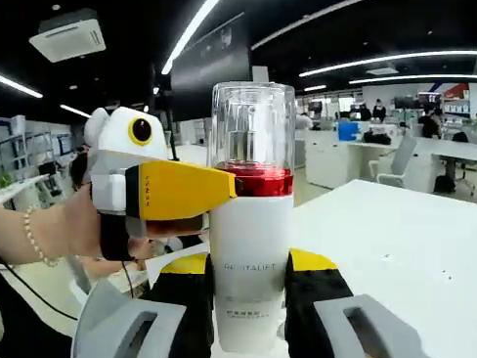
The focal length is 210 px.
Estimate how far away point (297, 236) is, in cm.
68.0
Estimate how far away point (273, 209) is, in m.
0.085
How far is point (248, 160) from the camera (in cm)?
8.7
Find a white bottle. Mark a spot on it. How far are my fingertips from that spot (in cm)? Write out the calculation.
Where the fingertips would meet: pixel (267, 245), depth ≈ 12.8 cm
White bottle: pixel (251, 136), depth ≈ 8.6 cm
Ahead = object depth - fingertip depth = 8.6 - 12.8 = -4.2 cm
Right of the fingertips ≈ -1.1 cm
Down from the fingertips ≈ -6.6 cm
Distance = √(ahead² + right² + down²) = √((-4.2)² + (-1.1)² + (-6.6)²) = 7.9 cm
